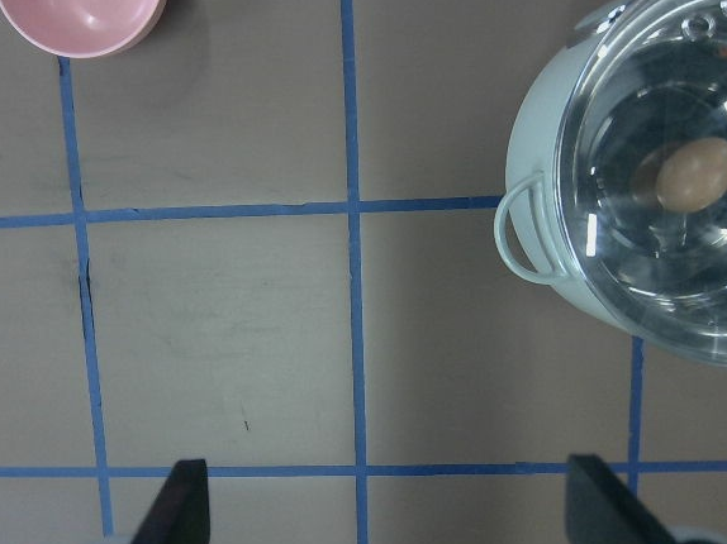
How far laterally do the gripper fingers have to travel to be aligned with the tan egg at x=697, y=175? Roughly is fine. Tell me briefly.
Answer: Probably 25 cm right.
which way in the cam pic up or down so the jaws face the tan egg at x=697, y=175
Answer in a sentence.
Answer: Shift up, then it points at the tan egg at x=697, y=175.
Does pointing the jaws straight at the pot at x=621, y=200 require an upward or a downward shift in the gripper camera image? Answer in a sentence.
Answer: Go up to aim at the pot at x=621, y=200.
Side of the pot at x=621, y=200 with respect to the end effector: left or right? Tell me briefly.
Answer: The pot at x=621, y=200? right.
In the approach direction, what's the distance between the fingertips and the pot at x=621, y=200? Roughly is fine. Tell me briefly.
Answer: About 29 cm.
